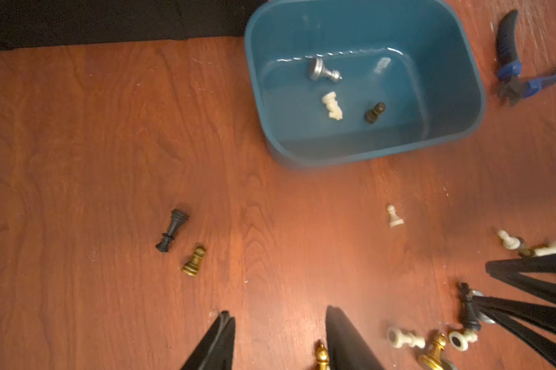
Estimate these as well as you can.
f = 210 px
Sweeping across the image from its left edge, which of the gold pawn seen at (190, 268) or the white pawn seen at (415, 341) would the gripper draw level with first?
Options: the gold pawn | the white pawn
the gold pawn
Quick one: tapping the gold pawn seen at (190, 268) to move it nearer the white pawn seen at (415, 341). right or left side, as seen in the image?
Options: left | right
left
